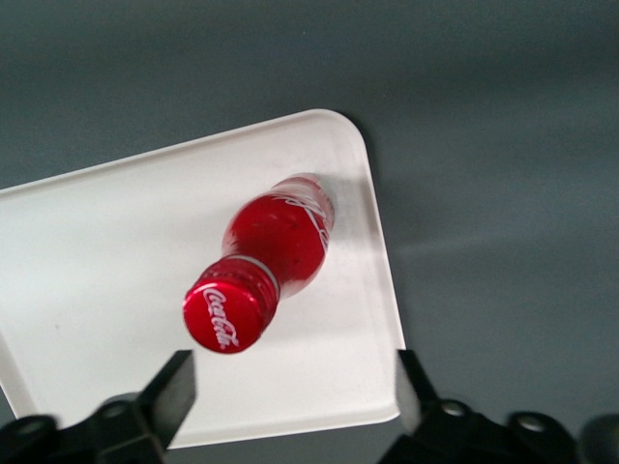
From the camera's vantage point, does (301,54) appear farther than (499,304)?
No

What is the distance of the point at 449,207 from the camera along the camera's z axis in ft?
0.933

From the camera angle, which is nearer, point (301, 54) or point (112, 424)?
point (112, 424)

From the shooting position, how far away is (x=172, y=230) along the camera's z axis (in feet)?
1.000

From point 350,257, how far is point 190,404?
183 millimetres

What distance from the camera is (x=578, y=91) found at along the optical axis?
0.847 feet

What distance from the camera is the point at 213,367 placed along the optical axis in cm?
33.4

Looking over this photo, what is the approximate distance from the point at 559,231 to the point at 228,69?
0.910ft

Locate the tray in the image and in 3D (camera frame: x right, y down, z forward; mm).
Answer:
[106, 251], at (-176, 17, 314)

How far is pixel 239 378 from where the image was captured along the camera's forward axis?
0.334m

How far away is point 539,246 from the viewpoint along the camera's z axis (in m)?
0.286

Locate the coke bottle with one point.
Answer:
(276,253)

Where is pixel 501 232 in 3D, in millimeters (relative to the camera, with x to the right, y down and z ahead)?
(144, 0, 286)

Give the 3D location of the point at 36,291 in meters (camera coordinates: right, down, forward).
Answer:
(-0.248, 0.053, 0.329)

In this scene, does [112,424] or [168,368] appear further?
[168,368]

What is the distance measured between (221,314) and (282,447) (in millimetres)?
293

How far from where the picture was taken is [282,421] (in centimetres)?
34.2

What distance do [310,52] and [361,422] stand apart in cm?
30.9

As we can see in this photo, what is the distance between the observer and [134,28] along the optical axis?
0.884 ft
